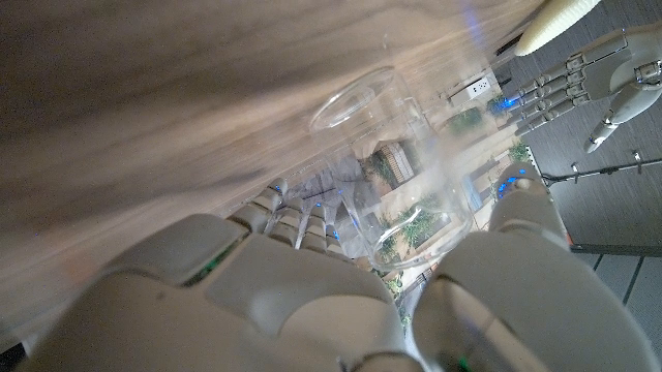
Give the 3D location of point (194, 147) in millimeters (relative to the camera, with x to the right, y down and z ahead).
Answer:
(-54, -17, 89)

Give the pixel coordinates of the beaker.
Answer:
[388, 169]

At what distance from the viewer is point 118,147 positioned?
64 millimetres

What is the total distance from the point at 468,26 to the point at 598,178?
8.892 ft

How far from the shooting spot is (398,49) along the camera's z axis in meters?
0.11

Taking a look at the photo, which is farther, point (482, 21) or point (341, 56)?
point (482, 21)

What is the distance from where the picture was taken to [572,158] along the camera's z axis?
1960mm

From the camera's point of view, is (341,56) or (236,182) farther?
(236,182)

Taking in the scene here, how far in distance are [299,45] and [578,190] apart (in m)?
2.91

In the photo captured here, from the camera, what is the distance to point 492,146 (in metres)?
1.01

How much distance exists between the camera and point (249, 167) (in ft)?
0.55

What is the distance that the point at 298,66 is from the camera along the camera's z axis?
7.7 centimetres

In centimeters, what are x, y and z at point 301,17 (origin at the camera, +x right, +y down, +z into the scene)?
(-0.8, -4.0, 5.6)

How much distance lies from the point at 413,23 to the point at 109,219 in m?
0.16

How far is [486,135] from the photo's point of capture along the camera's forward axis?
1004mm

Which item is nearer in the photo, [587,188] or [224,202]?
[224,202]

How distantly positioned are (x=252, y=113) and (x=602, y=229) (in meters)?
3.08

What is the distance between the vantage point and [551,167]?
6.913 ft
